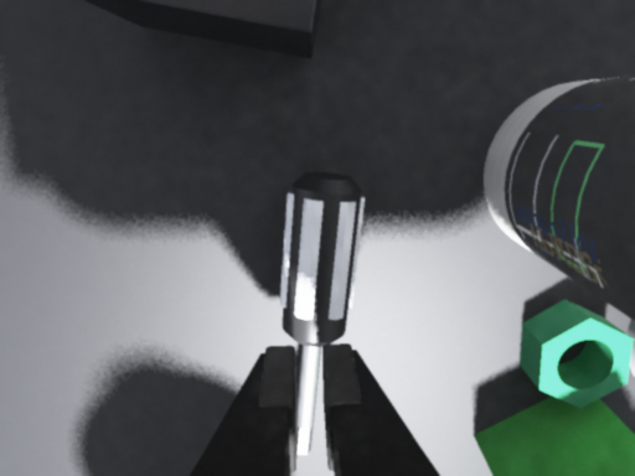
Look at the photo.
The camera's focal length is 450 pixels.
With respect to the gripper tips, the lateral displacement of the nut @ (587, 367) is 9 cm to the right.
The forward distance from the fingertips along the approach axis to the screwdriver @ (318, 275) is 1 cm.
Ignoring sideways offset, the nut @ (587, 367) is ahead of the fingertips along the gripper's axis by 2 cm.
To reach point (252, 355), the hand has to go left.
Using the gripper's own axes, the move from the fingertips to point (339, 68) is 1 cm to the right, 7 cm up and 3 cm forward.
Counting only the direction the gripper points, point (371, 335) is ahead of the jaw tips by 3 cm.
